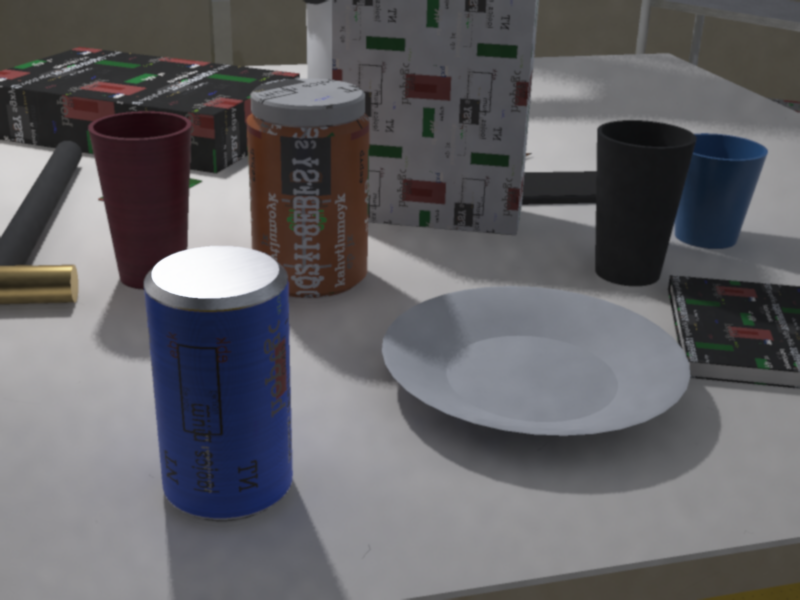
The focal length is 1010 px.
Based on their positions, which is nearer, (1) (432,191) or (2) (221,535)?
(2) (221,535)

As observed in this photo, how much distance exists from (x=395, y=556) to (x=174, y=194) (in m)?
0.34

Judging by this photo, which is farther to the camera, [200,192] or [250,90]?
[250,90]

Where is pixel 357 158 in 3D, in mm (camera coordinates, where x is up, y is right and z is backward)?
(97, -29, -694)

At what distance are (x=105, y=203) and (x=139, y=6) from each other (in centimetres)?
321.3

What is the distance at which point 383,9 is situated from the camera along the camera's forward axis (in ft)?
2.57

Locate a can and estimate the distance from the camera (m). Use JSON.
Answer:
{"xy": [221, 380], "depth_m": 0.459}

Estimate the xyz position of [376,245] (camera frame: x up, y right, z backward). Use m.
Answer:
(0.044, -0.019, -0.817)

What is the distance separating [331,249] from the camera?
708 millimetres

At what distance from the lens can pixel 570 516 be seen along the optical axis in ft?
1.67

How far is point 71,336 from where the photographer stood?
26.19 inches

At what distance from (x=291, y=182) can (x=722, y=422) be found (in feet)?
1.03

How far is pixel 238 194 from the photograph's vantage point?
91.5 cm

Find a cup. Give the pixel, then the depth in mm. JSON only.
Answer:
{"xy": [718, 190], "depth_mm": 799}

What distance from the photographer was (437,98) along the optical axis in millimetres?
804

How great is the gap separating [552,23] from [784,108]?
8.402ft

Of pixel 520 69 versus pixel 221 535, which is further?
pixel 520 69

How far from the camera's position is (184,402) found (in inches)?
18.36

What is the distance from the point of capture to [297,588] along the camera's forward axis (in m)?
0.46
